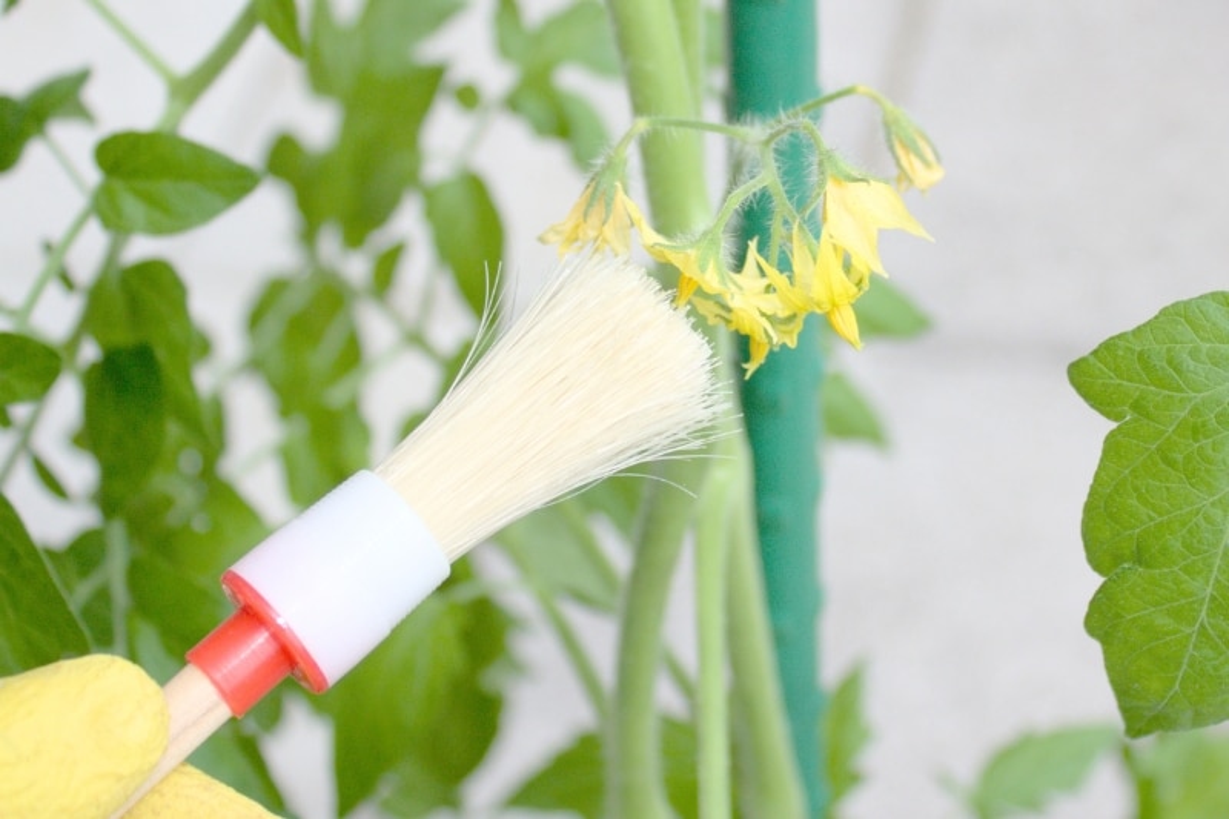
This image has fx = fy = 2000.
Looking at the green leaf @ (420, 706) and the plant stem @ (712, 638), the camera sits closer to the plant stem.
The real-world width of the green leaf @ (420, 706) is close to 3.5cm.
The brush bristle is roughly 2.7cm across.
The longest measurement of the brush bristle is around 5.1cm.
